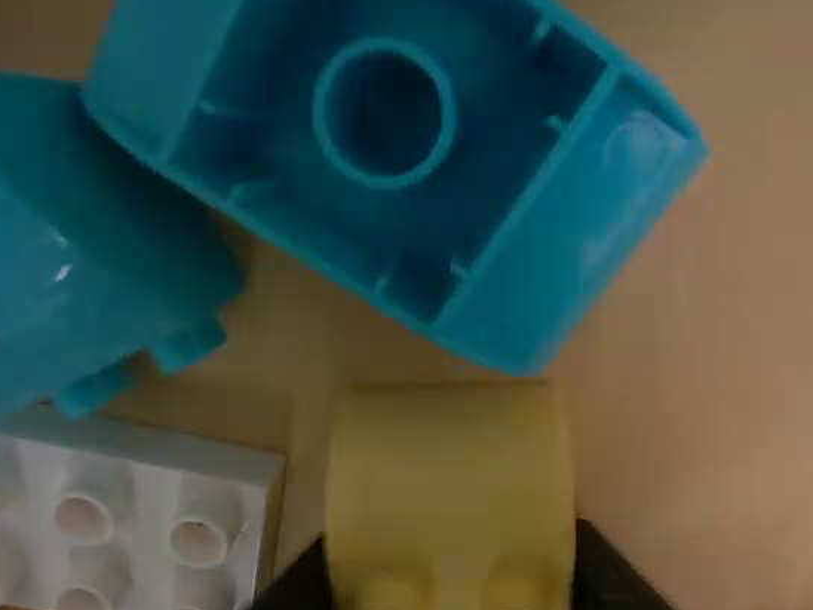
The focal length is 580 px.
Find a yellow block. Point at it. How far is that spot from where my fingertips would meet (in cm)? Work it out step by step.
Where the fingertips would meet: pixel (456, 557), depth ≈ 9.5 cm
Yellow block: pixel (450, 468), depth ≈ 7.1 cm
Forward = object depth - fingertip depth = 7.1 - 9.5 = -2.4 cm
Right of the fingertips ≈ -0.1 cm
Down from the fingertips ≈ -2.0 cm
Distance = sqrt(forward^2 + right^2 + down^2) = sqrt((-2.4)^2 + (-0.1)^2 + (-2.0)^2) = 3.1 cm
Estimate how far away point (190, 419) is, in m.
0.089
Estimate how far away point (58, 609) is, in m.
0.087
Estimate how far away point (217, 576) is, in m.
0.086
